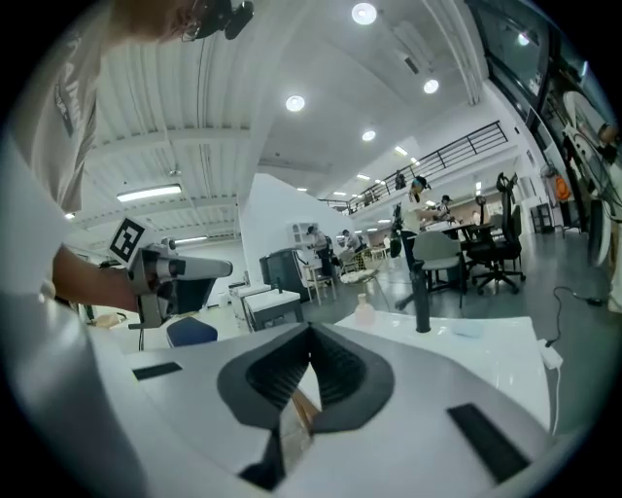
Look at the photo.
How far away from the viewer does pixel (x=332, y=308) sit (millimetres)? 2077 mm.
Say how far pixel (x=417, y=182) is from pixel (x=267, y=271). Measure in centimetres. 295.4 cm.
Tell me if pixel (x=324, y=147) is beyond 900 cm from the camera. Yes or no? No.
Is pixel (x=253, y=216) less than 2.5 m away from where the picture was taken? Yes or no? No.
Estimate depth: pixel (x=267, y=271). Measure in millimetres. 2872 mm.
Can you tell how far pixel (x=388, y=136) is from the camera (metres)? 4.875 m.
